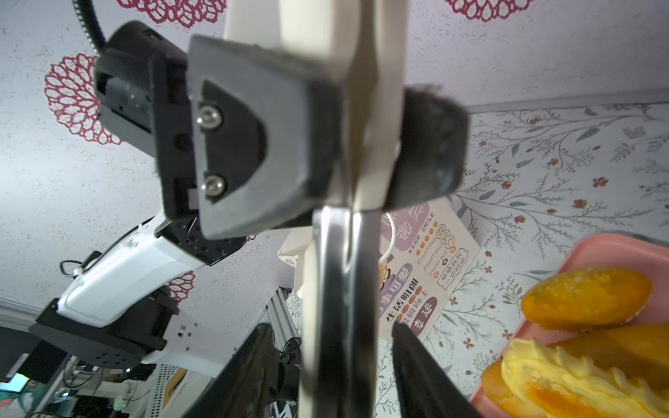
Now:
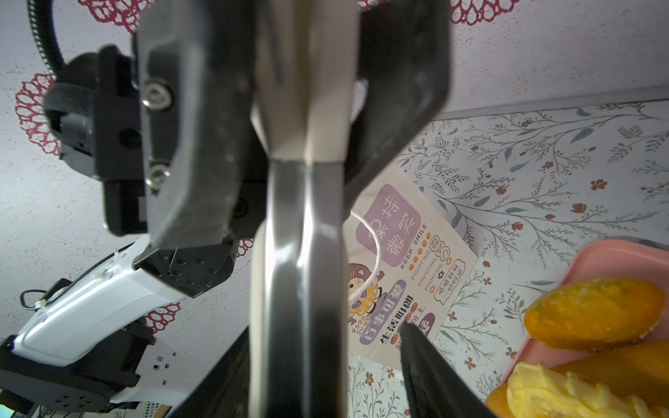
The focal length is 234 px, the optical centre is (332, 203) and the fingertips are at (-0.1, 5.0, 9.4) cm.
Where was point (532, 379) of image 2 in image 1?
[525, 351]
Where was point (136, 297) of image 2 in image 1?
[160, 264]
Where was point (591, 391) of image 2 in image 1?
[576, 361]
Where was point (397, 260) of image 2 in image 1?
[405, 245]
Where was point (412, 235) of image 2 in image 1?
[420, 222]
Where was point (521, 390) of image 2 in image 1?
[514, 361]
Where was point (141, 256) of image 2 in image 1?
[162, 225]
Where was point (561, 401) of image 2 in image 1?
[549, 369]
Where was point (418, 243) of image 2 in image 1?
[426, 230]
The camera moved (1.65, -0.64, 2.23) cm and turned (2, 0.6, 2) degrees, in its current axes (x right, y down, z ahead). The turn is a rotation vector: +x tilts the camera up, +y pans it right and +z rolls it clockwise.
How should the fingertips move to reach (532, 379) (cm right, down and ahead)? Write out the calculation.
Same point in image 1: (525, 351)
Lens distortion: small
Corrected for the turn = (525, 351) rotated by (-2, -0.6, -2) degrees = (530, 354)
Shift in y = 354 − 379 = -25 px
Pixels from centre = 354 − 203 = 151 px
Depth = (focal length × move down − pixels from centre × move ahead) ÷ shift = (234 × (-0.64) − 151 × 2.23) ÷ (-25) = (-149.76 − 336.73) ÷ (-25) = -486.49 ÷ (-25) = 19.5 cm
Right of the camera ≈ 16.7 cm
Down from the camera ≈ 13.8 cm
From the fingertips = (right, down, depth) − fingertips = (16.7, 13.8, 19.5) − (-0.1, 5.0, 9.4) = (16.8, 8.8, 10.1) cm
If I closed now, would that point be between the fingertips? no
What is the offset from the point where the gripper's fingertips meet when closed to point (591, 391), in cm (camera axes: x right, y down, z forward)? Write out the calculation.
Same point in image 1: (576, 361)
Lens distortion: small
Corrected for the turn = (576, 361) rotated by (-2, -0.6, -2) degrees = (582, 363)
Shift in y = 363 − 391 = -28 px
Pixels from centre = 363 − 203 = 160 px
Depth = (focal length × move down − pixels from centre × move ahead) ÷ shift = (234 × (-0.64) − 160 × 2.23) ÷ (-28) = (-149.76 − 356.8) ÷ (-28) = -506.56 ÷ (-28) = 18.1 cm
Right of the camera ≈ 20.1 cm
Down from the camera ≈ 13.6 cm
From the fingertips = (right, down, depth) − fingertips = (20.1, 13.6, 18.1) − (-0.1, 5.0, 9.4) = (20.2, 8.6, 8.7) cm
If I closed now, would that point be between the fingertips? no
